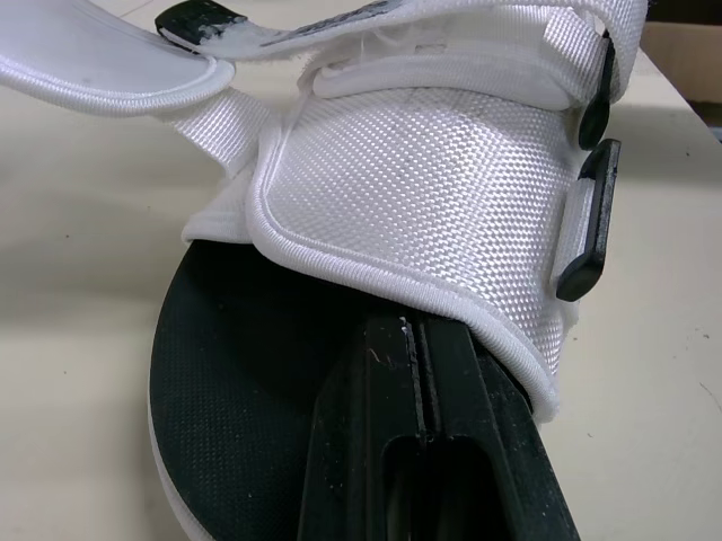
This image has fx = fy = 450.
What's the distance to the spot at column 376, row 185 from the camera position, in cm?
8.9 centimeters.
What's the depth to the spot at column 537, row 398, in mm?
85 millimeters.
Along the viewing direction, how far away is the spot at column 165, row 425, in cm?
9.1 centimeters.
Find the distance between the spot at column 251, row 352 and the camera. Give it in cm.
10.4 centimeters.
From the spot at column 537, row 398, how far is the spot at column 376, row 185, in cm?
5.2 centimeters.
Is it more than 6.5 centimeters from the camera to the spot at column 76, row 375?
Yes.
